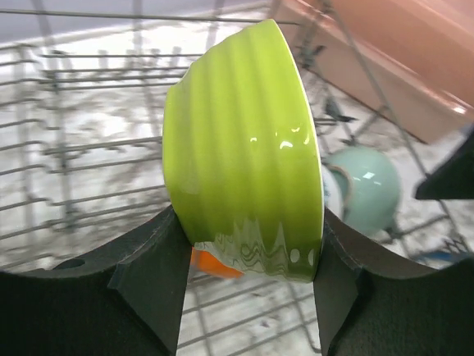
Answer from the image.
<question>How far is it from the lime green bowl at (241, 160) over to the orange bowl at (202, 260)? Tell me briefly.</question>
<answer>Straight line: 22.7 cm.</answer>
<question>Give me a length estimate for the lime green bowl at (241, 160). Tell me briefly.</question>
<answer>8.8 cm or so.</answer>
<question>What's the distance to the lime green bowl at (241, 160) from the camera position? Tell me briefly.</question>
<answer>Around 9.7 cm.</answer>
